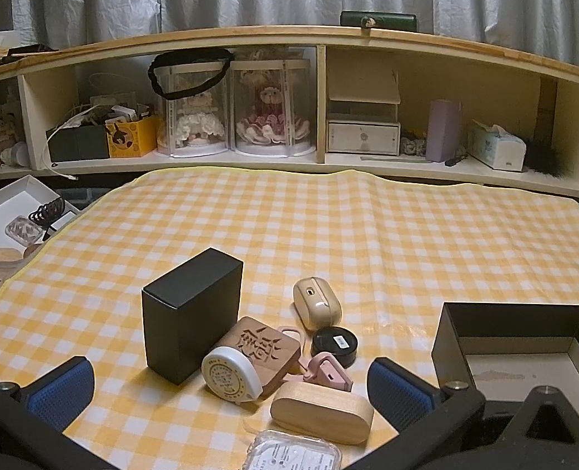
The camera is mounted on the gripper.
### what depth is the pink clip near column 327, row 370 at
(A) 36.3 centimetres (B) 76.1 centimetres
(A)

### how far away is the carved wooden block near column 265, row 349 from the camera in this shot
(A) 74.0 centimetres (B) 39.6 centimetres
(B)

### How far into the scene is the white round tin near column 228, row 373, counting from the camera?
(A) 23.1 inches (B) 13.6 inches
(B)

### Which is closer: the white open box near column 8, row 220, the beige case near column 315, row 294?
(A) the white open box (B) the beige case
(B)

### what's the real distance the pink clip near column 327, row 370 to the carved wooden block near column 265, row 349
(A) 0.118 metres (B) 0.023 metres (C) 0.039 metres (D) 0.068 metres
(D)

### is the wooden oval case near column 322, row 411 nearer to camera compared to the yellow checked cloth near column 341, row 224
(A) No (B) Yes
(B)

